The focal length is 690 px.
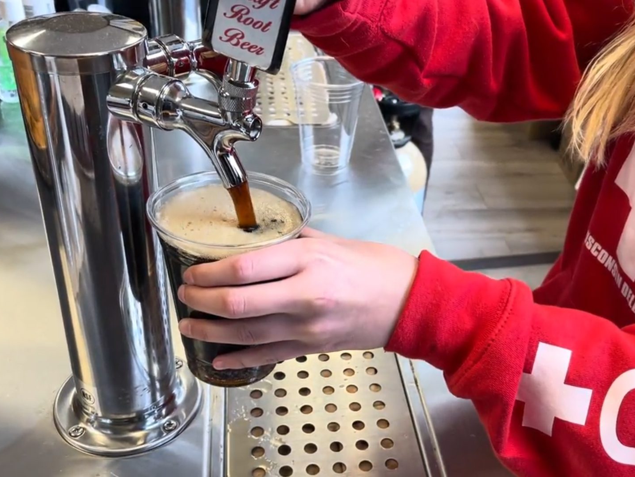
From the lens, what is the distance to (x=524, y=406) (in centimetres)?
45

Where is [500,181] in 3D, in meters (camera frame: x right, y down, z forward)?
(0.64, -0.20, 2.39)

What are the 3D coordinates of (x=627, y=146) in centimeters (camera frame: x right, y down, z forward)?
(30, -9, 64)

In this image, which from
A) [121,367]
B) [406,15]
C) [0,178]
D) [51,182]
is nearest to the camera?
[51,182]

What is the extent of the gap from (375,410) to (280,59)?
320 millimetres

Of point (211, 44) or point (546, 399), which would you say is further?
point (546, 399)

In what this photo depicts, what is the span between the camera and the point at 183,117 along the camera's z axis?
35cm

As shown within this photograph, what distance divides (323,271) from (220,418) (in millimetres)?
200

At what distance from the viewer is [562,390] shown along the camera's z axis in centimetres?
44

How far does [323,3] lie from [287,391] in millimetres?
317

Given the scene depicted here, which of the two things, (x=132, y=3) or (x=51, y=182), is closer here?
(x=51, y=182)

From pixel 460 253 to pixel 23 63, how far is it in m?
1.73

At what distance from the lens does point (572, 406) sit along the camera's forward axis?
44 cm

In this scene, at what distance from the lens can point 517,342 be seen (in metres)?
0.44

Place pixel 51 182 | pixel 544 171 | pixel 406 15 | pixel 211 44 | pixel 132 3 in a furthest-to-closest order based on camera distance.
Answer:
pixel 544 171, pixel 132 3, pixel 406 15, pixel 51 182, pixel 211 44

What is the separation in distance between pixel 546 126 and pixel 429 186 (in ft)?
2.10

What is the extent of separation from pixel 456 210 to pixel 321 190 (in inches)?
57.8

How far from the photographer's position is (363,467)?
0.50m

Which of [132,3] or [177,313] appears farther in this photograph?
[132,3]

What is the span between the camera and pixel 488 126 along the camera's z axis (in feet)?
9.00

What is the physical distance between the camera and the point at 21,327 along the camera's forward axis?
1.99ft

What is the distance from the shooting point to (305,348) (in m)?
0.42

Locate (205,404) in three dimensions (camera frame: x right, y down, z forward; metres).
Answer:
(-0.09, 0.13, 0.54)
